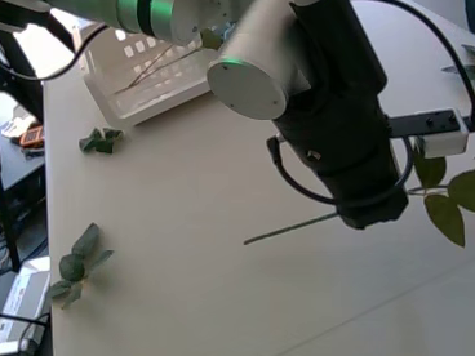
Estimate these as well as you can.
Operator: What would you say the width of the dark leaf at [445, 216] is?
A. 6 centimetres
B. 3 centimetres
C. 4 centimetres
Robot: B
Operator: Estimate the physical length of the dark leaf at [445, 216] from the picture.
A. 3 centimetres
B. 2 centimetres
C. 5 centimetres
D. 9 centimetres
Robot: C
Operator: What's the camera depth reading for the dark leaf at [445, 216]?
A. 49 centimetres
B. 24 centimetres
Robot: A
